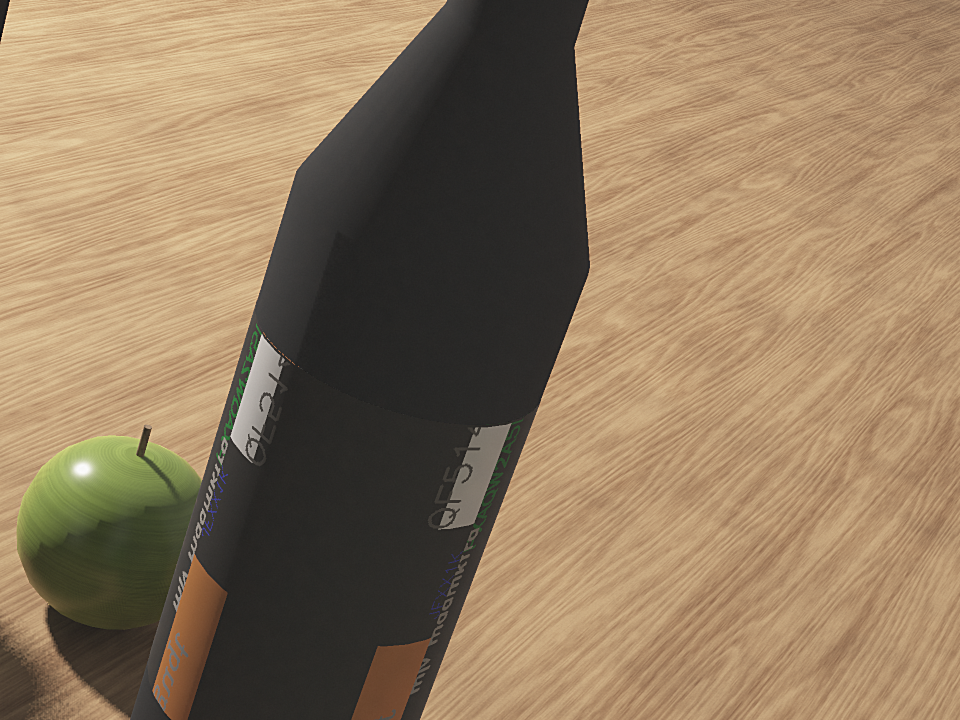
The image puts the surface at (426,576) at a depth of 18.6 inches.
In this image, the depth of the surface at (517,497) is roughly 30.0 inches.
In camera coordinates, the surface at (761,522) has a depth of 32.0 inches.
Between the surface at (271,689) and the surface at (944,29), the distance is 67.6 inches.
